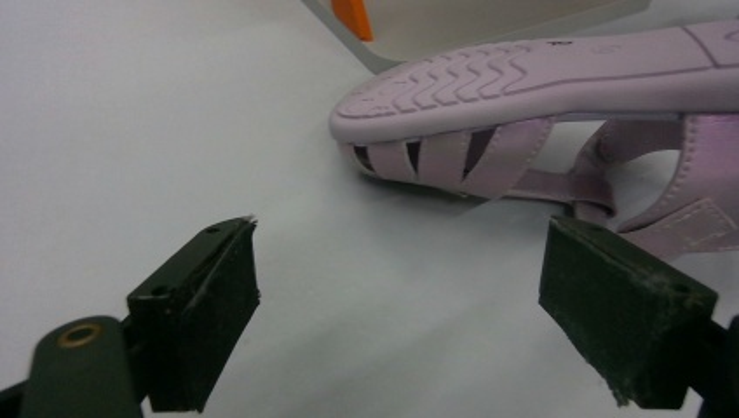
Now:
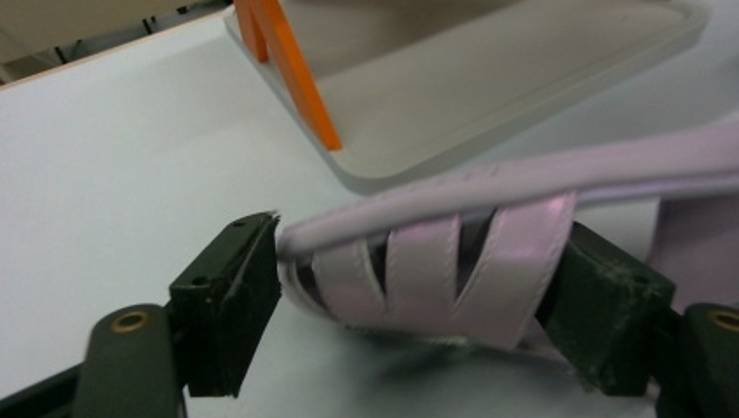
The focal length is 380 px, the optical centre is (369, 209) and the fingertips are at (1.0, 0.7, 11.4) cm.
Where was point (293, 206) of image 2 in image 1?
[324, 86]
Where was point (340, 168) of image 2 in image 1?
[372, 54]
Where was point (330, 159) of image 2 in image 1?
[361, 48]
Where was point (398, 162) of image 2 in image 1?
[419, 53]
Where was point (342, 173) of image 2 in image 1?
[373, 59]
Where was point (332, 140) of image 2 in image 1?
[365, 32]
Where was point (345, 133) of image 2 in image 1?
[377, 28]
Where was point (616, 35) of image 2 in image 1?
out of view
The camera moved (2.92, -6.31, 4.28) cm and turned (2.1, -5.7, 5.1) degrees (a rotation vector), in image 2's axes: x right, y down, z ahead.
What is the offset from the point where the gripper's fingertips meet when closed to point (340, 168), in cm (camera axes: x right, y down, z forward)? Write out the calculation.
In image 1: (372, 54)
Lens distortion: small
With the camera's turn undone = (372, 54) rotated by (-2.1, 5.7, -5.1) degrees = (397, 68)
Shift in y = 68 − 168 = -100 px
Pixels from centre = 68 − 209 = -141 px
Depth = (focal length × move down − pixels from centre × move ahead) / shift = (380 × (-6.31) − (-141) × 4.28) / (-100) = (-2397.8 − (-603.48)) / (-100) = -1794.32 / (-100) = 17.9 cm
Right of the camera = (x − centre x) × depth / focal length = (340 − 369) × 17.9 / 380 = -1.4 cm
Down from the camera = (y − centre y) × depth / focal length = (168 − 209) × 17.9 / 380 = -1.9 cm
From the fingertips = (right, down, depth) − fingertips = (-1.4, -1.9, 17.9) − (1.0, 0.7, 11.4) = (-2.4, -2.6, 6.5) cm
Is that point where the fingertips would close? no
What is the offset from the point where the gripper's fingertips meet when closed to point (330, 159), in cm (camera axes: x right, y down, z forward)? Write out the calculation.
In image 1: (361, 48)
Lens distortion: small
With the camera's turn undone = (361, 48) rotated by (-2.1, 5.7, -5.1) degrees = (385, 64)
Shift in y = 64 − 159 = -95 px
Pixels from centre = 64 − 209 = -145 px
Depth = (focal length × move down − pixels from centre × move ahead) / shift = (380 × (-6.31) − (-145) × 4.28) / (-95) = (-2397.8 − (-620.6)) / (-95) = -1777.2 / (-95) = 18.7 cm
Right of the camera = (x − centre x) × depth / focal length = (330 − 369) × 18.7 / 380 = -1.9 cm
Down from the camera = (y − centre y) × depth / focal length = (159 − 209) × 18.7 / 380 = -2.5 cm
From the fingertips = (right, down, depth) − fingertips = (-1.9, -2.5, 18.7) − (1.0, 0.7, 11.4) = (-2.9, -3.2, 7.3) cm
Is that point where the fingertips would close? no
